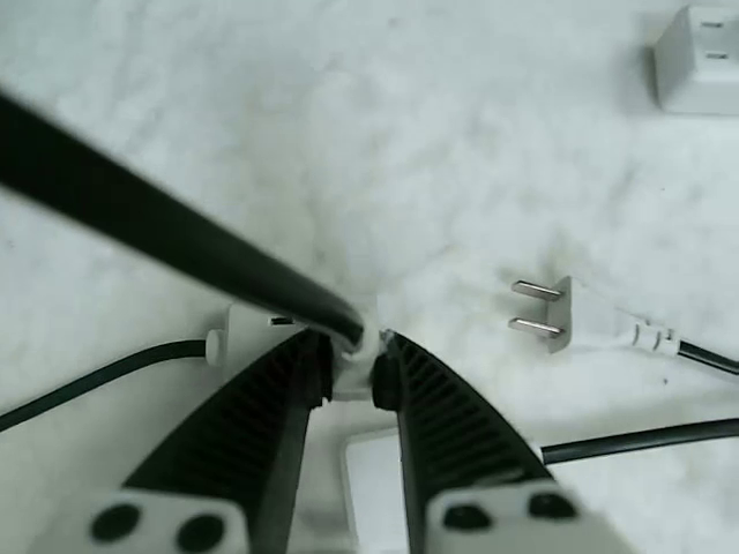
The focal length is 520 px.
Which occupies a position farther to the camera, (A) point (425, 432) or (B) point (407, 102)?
(B) point (407, 102)

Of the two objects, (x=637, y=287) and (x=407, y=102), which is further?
(x=407, y=102)

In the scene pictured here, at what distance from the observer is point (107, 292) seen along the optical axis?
0.180m

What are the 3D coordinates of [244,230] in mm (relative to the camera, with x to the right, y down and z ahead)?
(-48, -17, 184)

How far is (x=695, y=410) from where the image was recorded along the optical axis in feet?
0.529

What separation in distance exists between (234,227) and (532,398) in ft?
0.380

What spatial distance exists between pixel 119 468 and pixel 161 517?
110mm

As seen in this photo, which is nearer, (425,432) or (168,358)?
(425,432)

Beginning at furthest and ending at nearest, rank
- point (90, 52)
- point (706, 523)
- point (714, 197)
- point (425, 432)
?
1. point (90, 52)
2. point (714, 197)
3. point (706, 523)
4. point (425, 432)

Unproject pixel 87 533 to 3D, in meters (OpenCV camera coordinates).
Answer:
(-0.038, 0.034, 0.068)

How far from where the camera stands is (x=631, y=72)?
0.192 meters

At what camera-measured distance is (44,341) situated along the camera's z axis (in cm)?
17.7

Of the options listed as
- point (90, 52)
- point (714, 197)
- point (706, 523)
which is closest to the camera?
point (706, 523)

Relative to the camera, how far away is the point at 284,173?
0.189 meters

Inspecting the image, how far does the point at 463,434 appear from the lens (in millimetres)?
96

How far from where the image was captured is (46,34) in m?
0.209

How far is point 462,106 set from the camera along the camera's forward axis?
192mm

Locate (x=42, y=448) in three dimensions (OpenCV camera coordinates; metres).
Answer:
(-0.109, 0.055, 0.168)

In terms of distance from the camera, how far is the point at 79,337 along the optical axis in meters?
0.177

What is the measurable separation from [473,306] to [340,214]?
57mm

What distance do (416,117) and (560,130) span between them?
5.2 cm

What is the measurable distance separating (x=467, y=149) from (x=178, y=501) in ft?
0.491

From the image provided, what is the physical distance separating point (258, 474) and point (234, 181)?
0.422ft
